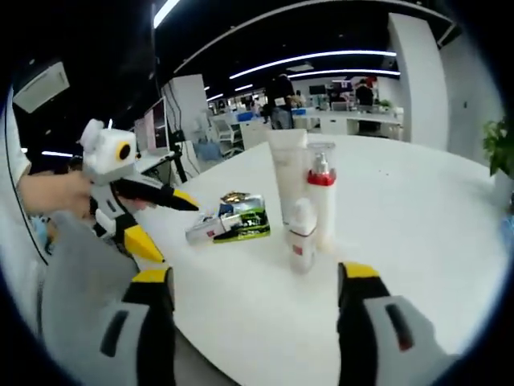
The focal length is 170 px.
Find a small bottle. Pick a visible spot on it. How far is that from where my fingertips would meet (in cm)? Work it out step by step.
Where the fingertips would meet: pixel (269, 260), depth ≈ 12.8 cm
Small bottle: pixel (302, 223), depth ≈ 18.2 cm
Ahead = object depth - fingertip depth = 18.2 - 12.8 = 5.4 cm
Right of the fingertips ≈ 4.1 cm
Down from the fingertips ≈ -2.0 cm
Total distance = sqrt(ahead^2 + right^2 + down^2) = sqrt(5.4^2 + 4.1^2 + (-2.0)^2) = 7.1 cm
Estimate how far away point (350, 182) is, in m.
0.420
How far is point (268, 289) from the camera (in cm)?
21.0
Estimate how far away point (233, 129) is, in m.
3.234
